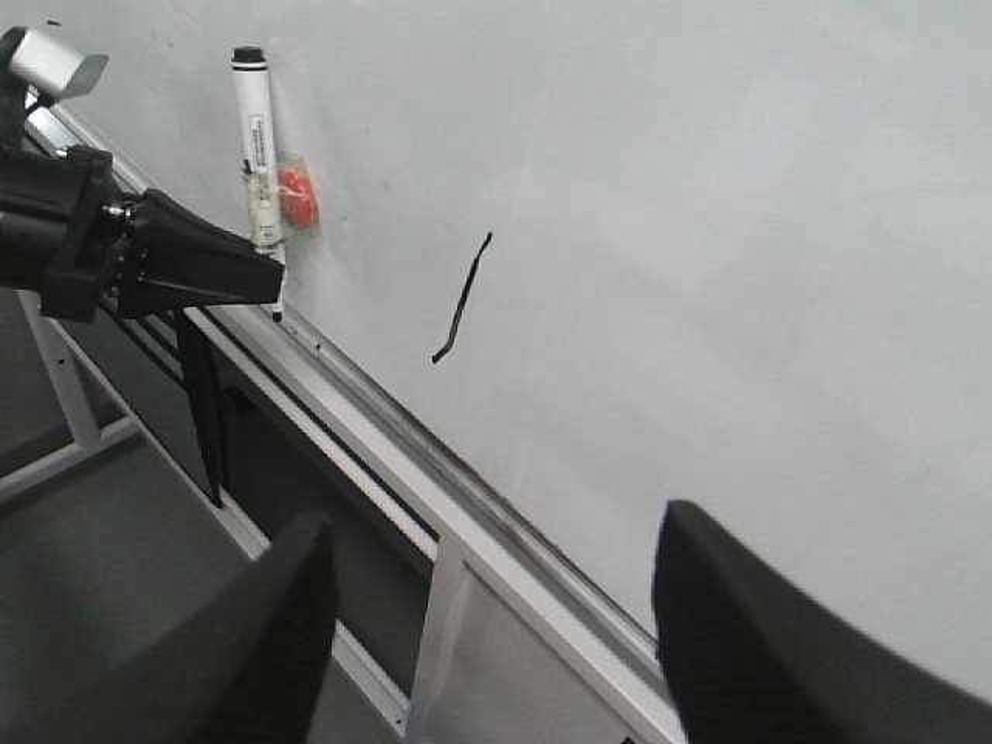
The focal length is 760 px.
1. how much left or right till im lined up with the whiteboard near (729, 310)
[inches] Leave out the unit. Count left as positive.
-2.8
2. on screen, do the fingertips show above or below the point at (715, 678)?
above
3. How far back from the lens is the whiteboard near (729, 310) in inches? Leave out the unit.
9.1
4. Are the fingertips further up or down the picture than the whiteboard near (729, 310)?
down
